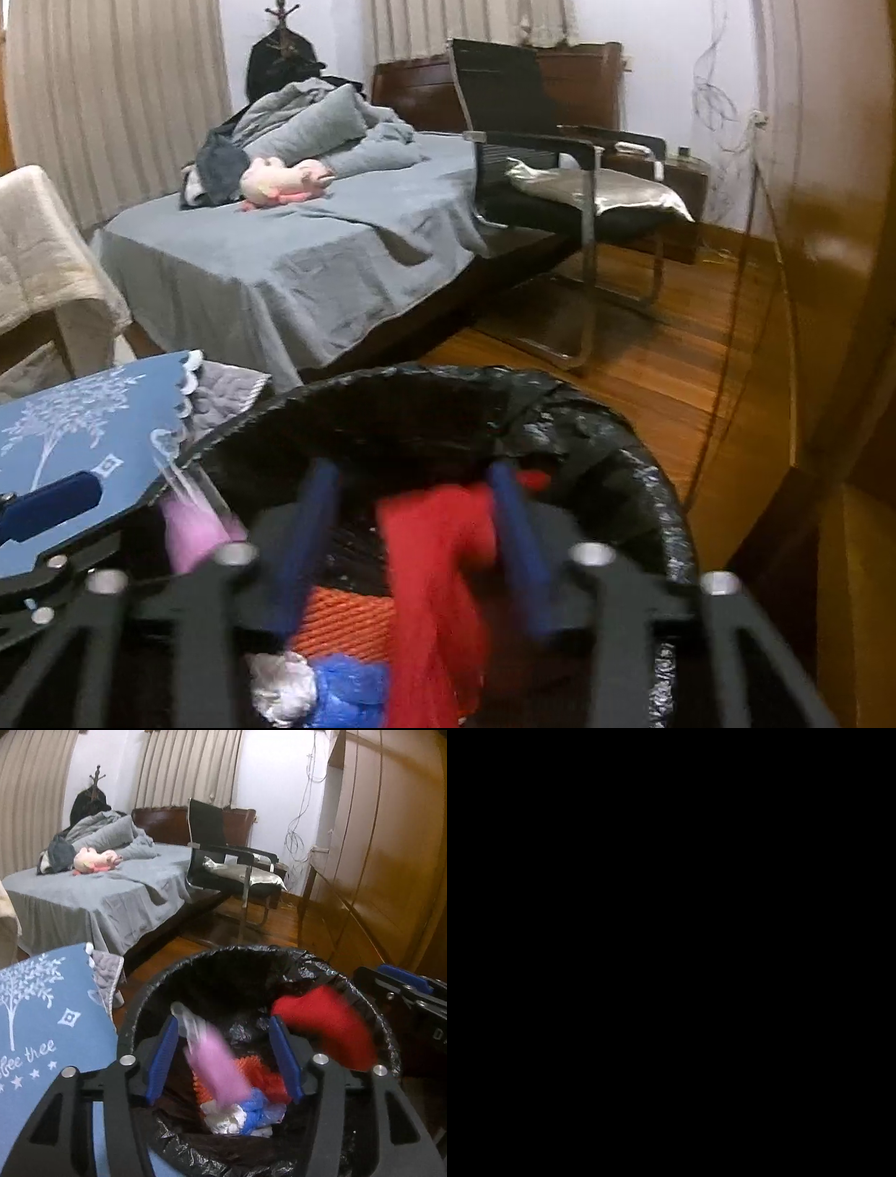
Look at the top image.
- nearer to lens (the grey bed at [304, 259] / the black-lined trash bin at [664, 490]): the black-lined trash bin
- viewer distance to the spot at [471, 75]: 1.08 metres
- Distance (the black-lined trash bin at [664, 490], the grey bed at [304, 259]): 0.84 metres
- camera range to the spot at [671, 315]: 1.48 metres
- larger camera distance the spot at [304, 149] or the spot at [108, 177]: the spot at [108, 177]
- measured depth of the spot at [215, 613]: 0.06 metres
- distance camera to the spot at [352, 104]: 1.44 metres
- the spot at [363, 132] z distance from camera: 1.54 metres
